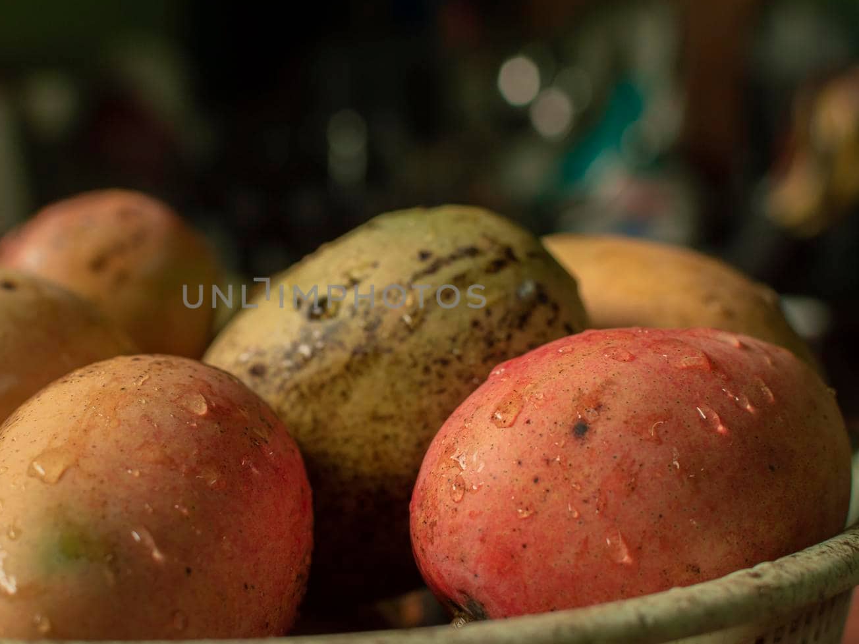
At full length, the blushed pink mango at pixel 628,470 measures close to 4.1 inches.
The distance from the camera to the blushed pink mango at pixel 628,470 is 12.1 inches.
